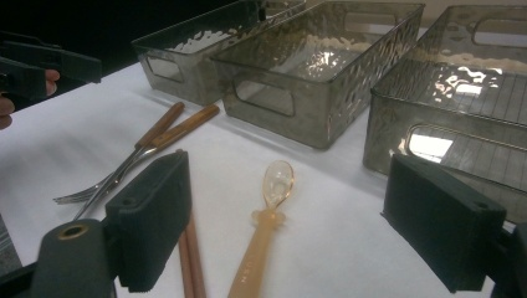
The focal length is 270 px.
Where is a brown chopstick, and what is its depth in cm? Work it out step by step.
Location: (189, 250)
Opposite edges: (180, 258), (200, 255)
Apparent size = √((200 − 180)² + (258 − 255)²) = 20 px
Real size ≈ 1.5 cm
Distance from the camera = focal length × real size ÷ apparent size = 270 × 1.5 ÷ 20 = 20.2 cm
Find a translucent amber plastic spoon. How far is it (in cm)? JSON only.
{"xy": [279, 179], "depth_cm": 25.2}
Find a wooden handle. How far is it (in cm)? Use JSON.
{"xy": [178, 132], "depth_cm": 31.9}
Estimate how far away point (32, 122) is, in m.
0.408
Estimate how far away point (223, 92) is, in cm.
32.9
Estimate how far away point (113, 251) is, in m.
0.060
